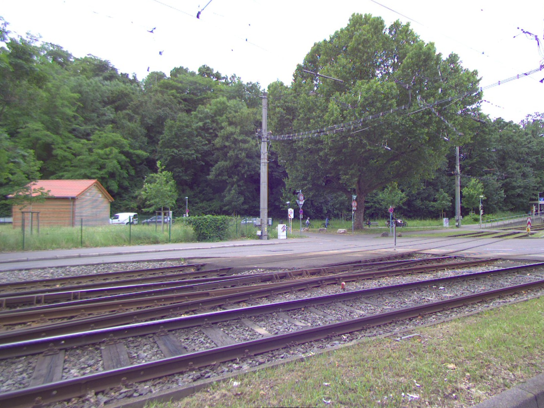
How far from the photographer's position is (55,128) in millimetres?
51907

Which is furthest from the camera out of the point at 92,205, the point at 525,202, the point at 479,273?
the point at 525,202

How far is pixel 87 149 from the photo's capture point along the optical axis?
5139cm

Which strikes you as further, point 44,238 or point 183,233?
point 183,233

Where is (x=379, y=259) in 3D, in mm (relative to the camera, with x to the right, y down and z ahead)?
(3863, 1900, 11781)

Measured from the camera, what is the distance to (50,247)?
59.8 feet

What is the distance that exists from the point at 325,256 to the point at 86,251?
39.1ft

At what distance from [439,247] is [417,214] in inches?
1867

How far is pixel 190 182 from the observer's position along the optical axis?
6136 centimetres

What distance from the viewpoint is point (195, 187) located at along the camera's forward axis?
180 feet

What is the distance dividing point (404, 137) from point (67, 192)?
3054cm

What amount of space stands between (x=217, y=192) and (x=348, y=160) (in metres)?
27.9

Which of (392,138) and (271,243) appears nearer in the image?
(271,243)

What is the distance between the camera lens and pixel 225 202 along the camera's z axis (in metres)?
54.6

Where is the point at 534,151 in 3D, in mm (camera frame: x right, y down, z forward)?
(55476, -10635, 67953)

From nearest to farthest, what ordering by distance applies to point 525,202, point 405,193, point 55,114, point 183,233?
point 183,233
point 55,114
point 405,193
point 525,202

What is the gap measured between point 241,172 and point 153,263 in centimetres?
4837

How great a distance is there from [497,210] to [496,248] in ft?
163

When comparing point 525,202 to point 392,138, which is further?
point 525,202

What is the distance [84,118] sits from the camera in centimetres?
5924

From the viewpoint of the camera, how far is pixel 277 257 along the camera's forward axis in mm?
12237

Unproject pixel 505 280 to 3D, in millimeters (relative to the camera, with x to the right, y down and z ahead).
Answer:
(5959, 1888, 8240)

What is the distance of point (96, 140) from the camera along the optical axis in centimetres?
5231
